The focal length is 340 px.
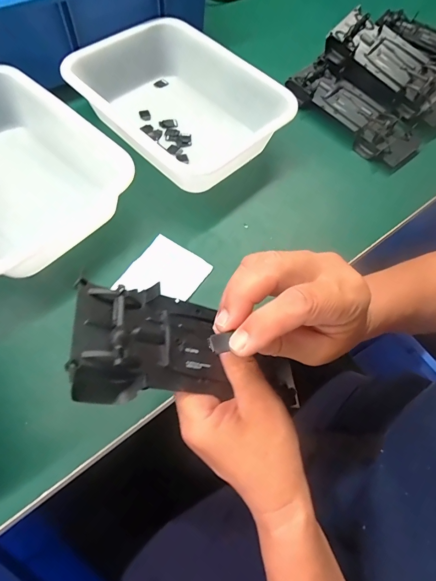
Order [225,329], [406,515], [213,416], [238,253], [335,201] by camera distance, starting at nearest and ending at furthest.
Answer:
[225,329] < [213,416] < [406,515] < [238,253] < [335,201]

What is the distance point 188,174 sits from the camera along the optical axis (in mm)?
407

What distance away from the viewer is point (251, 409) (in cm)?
21.4

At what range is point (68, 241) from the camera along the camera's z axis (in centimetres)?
36.0

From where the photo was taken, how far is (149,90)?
19.02 inches

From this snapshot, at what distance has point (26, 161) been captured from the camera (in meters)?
0.41

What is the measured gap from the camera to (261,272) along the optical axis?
189 millimetres

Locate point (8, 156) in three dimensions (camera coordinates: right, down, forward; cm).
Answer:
(-25.3, -16.2, 41.5)

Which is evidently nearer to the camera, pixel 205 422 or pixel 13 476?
pixel 205 422

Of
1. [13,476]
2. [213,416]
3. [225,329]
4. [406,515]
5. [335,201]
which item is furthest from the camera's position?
[335,201]

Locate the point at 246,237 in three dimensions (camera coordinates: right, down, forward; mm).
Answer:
(32, -60, 388)

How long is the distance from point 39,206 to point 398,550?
446 mm

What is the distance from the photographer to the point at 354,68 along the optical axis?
0.48m

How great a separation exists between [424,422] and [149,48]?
55.9 cm

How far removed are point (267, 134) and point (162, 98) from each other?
181mm

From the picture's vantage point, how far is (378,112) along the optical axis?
18.15 inches

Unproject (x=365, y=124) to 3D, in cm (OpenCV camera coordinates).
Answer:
(19.3, -21.8, 44.8)

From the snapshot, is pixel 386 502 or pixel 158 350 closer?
pixel 158 350

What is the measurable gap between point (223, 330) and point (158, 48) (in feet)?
1.54

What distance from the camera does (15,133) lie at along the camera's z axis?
1.396 ft

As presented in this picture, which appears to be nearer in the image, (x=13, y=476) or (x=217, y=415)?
(x=217, y=415)

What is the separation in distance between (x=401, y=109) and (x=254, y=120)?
21.0 centimetres

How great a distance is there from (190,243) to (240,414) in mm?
208
